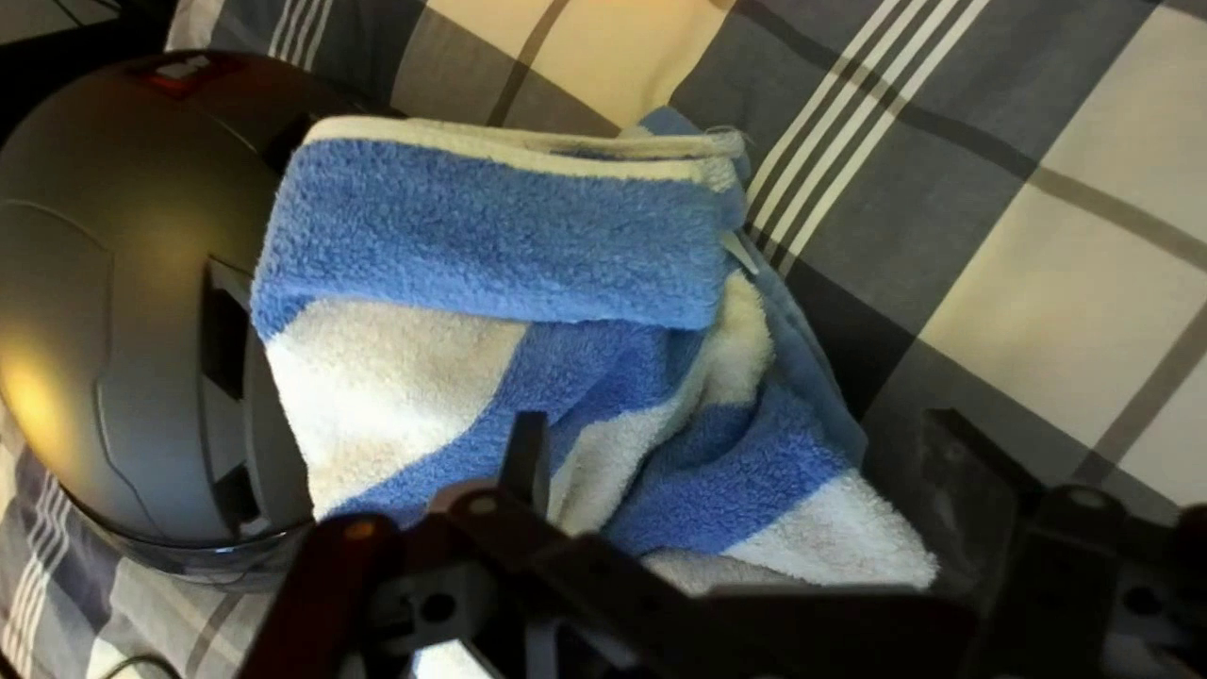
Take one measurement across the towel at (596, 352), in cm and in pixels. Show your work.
Physical size ≈ 21.4 cm
Endpoints: (270, 360), (818, 347)
Size in pixels = √((818 - 270)² + (360 - 347)²) = 548 px
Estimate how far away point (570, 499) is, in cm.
28.3
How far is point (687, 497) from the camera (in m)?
0.269
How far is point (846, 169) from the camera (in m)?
0.304
